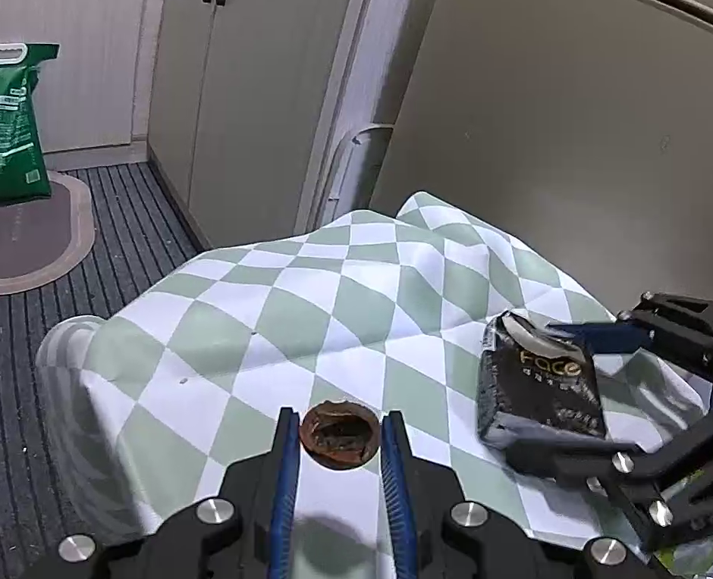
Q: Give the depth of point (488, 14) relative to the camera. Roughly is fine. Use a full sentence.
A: The distance from the camera to point (488, 14) is 15 inches.
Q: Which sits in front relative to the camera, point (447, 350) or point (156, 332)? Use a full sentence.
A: Of point (447, 350) and point (156, 332), the camera is closer to point (156, 332).
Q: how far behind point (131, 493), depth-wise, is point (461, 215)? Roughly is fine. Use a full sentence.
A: In this image, point (461, 215) is behind point (131, 493) by roughly 8 inches.
